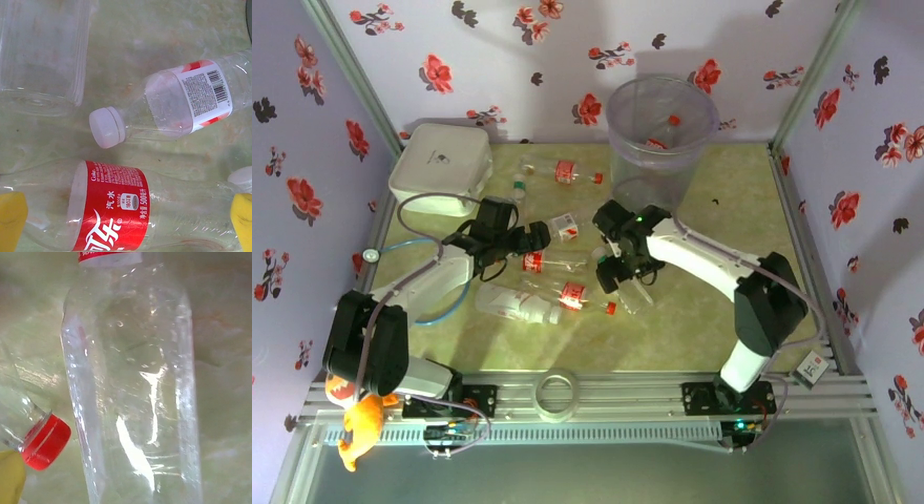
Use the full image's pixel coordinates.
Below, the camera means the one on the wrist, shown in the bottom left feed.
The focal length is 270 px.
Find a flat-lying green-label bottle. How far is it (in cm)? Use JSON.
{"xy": [130, 389], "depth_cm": 18.0}
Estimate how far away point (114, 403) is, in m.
0.18
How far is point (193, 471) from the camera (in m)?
0.20
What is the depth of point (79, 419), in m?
0.19
